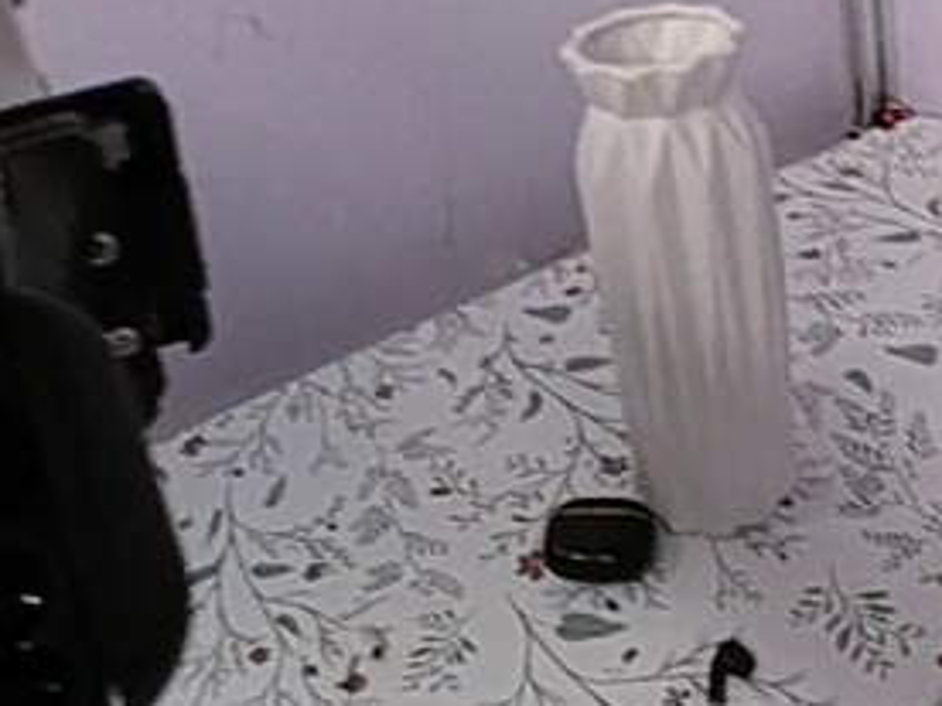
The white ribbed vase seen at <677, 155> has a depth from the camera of 418 millimeters.
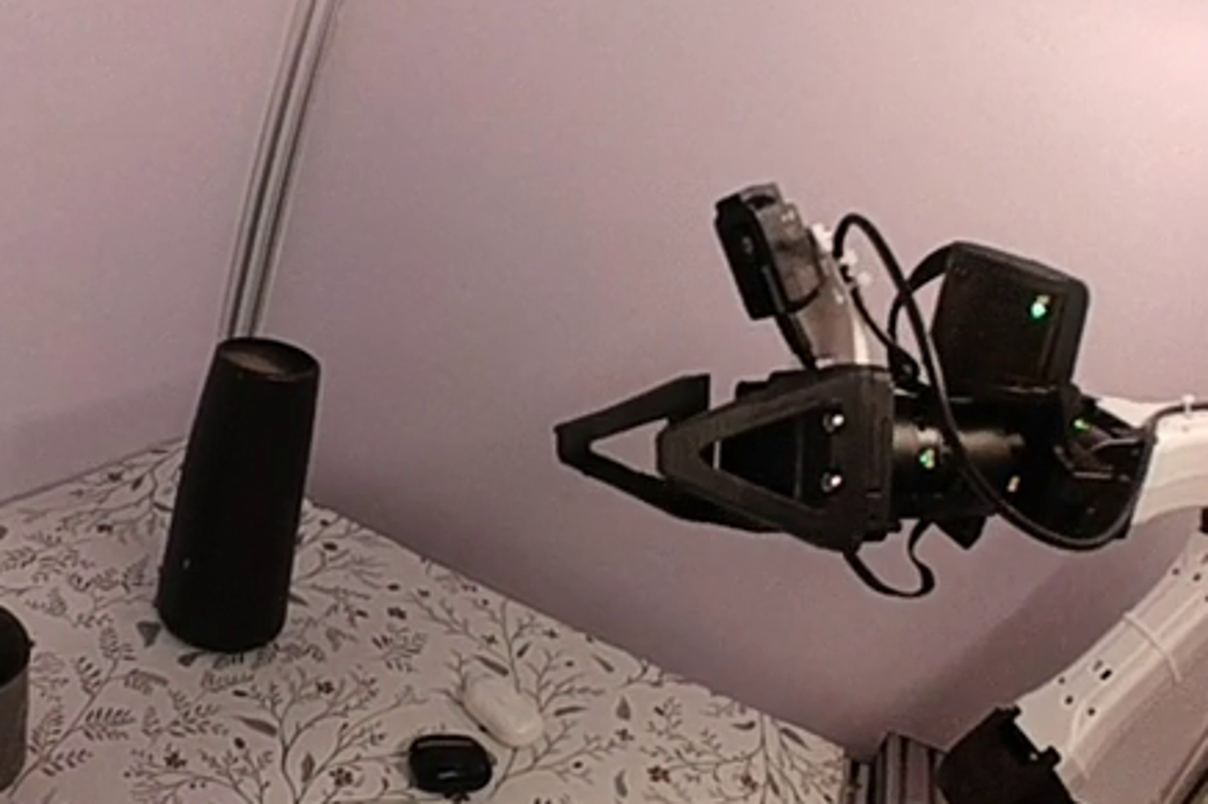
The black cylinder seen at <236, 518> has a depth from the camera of 599 millimeters.
